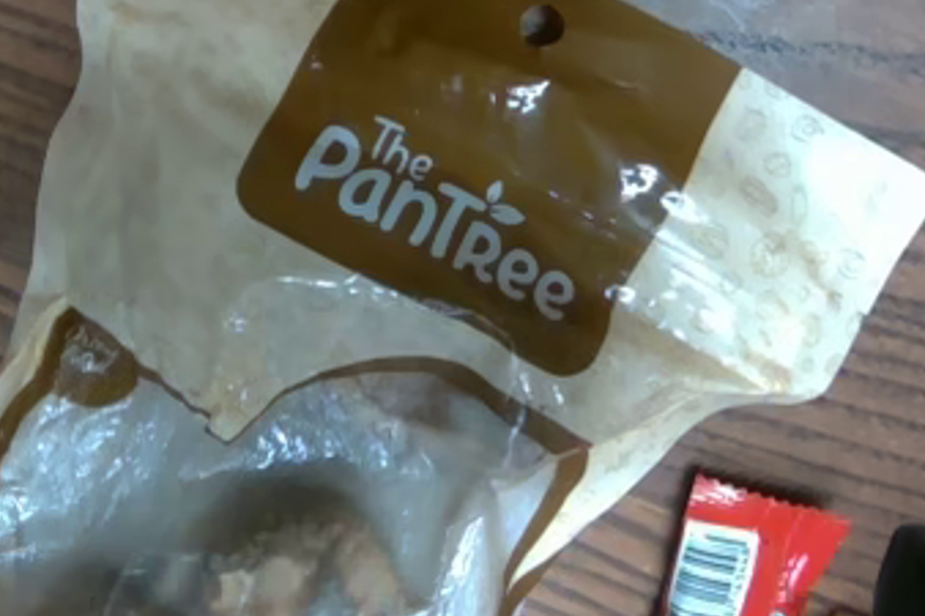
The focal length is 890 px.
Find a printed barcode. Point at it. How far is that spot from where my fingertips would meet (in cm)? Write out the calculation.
Where the fingertips would meet: at (390, 574), depth ≈ 9.5 cm
Printed barcode: at (715, 557), depth ≈ 18.9 cm
Forward = object depth - fingertip depth = 18.9 - 9.5 = 9.4 cm
Right of the fingertips ≈ 6.9 cm
Down from the fingertips ≈ 3.0 cm
Total distance = √(forward² + right² + down²) = √(9.4² + 6.9² + 3.0²) = 12.0 cm
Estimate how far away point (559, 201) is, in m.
0.156
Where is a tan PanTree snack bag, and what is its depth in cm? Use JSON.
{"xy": [455, 234], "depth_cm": 15.4}
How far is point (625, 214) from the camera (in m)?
0.156
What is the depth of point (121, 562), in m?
0.184
